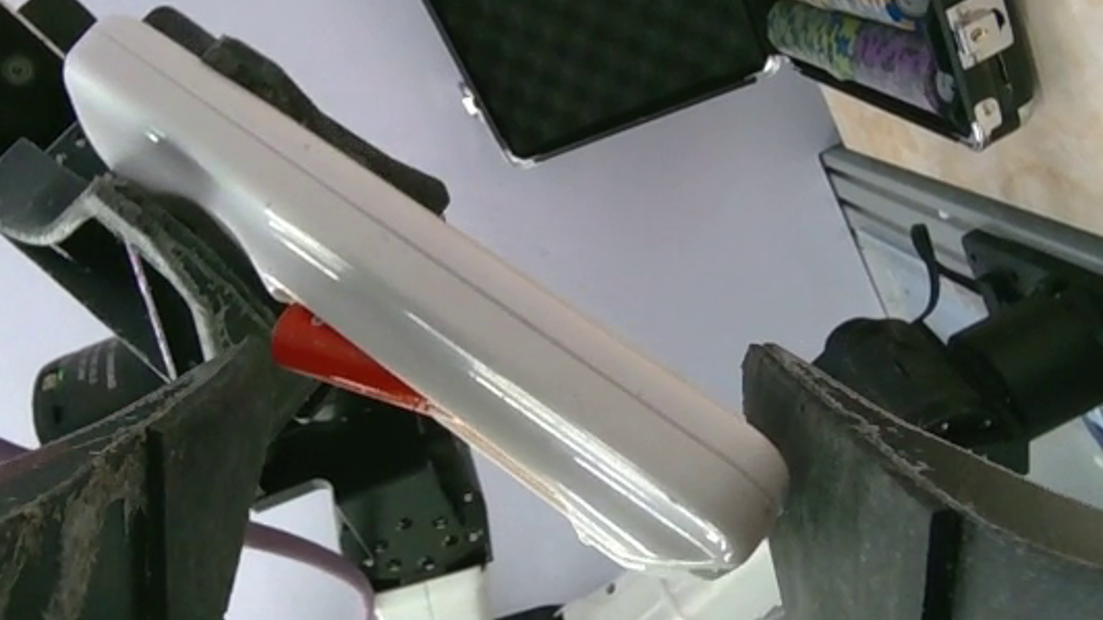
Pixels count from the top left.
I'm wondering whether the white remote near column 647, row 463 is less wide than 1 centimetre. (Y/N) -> N
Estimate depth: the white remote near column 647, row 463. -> I'd say 0.107 metres.
